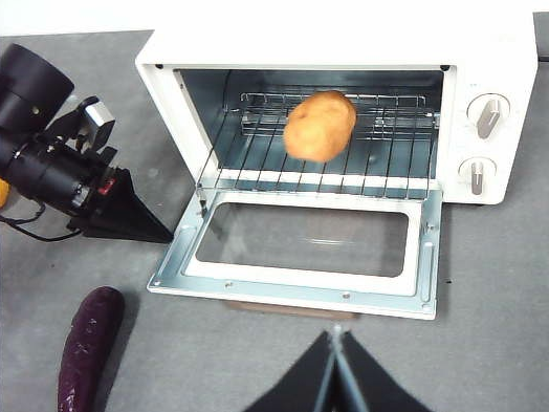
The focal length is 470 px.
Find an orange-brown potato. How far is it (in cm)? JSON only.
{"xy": [320, 127], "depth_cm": 47.7}
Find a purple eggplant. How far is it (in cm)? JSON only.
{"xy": [85, 356], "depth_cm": 45.0}
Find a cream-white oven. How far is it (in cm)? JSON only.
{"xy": [342, 46], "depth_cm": 42.0}
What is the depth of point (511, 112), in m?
0.43
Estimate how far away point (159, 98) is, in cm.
47.6
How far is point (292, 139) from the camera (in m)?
0.48
